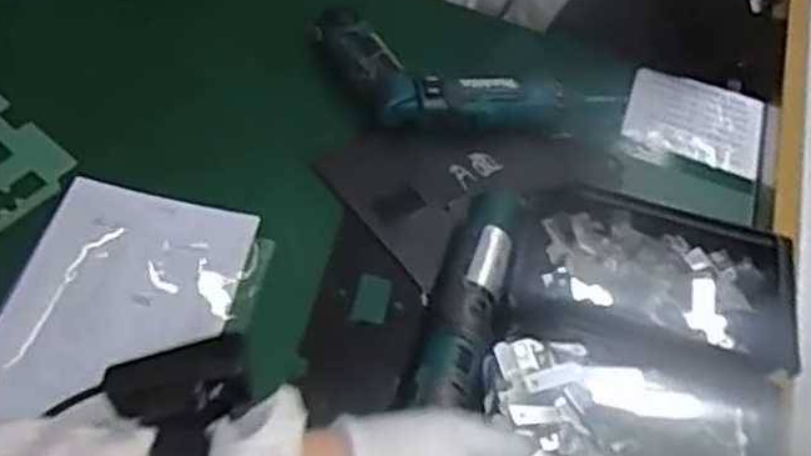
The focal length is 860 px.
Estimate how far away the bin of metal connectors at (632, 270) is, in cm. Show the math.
Opposite edges: (513, 256), (794, 300)
True span ≈ 20.0 cm
Apparent span = sqrt((794 - 513)^2 + (300 - 256)^2) = 284 px
Depth = focal length * true span / apparent span = 860 * 20.0 / 284 = 60.6 cm
